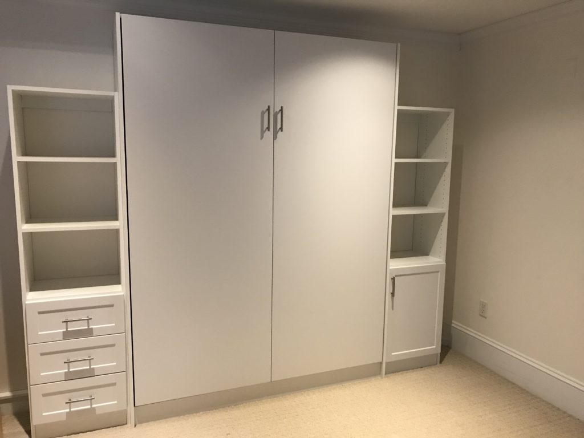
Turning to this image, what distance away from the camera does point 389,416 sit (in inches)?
101

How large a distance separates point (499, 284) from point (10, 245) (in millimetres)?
3019

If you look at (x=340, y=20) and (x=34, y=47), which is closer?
(x=34, y=47)

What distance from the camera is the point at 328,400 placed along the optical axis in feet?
8.95

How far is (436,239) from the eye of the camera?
318 cm

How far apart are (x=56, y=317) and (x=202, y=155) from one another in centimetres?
107

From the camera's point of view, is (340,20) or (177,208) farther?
(340,20)

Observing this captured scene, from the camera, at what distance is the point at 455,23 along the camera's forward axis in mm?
3033

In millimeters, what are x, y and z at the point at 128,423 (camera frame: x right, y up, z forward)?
(-874, -1090, 2439)

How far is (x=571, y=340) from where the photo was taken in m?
2.64

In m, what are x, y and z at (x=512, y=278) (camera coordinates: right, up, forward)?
(1.45, -0.39, 3.00)

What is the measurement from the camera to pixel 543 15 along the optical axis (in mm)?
2691

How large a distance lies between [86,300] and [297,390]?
53.5 inches

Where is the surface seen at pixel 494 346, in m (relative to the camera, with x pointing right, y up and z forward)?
(1.39, -0.88, 3.14)

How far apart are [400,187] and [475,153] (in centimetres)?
57

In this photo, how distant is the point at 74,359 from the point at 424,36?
119 inches

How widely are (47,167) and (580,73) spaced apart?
9.72 ft

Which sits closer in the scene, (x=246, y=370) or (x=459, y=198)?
(x=246, y=370)

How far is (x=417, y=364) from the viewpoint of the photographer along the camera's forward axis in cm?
315

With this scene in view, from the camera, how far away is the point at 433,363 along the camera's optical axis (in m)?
3.21

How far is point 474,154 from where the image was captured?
3254 mm
